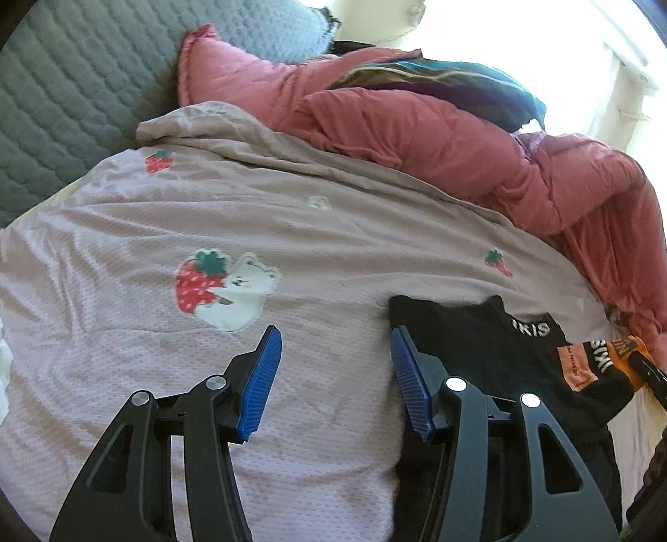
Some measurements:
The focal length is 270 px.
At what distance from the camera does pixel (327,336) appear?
~22.5 centimeters
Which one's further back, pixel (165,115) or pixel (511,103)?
pixel (511,103)
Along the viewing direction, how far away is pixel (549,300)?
~36.1 centimeters
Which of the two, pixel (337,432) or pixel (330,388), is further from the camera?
pixel (330,388)
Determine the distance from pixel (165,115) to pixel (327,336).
~45.1 centimeters
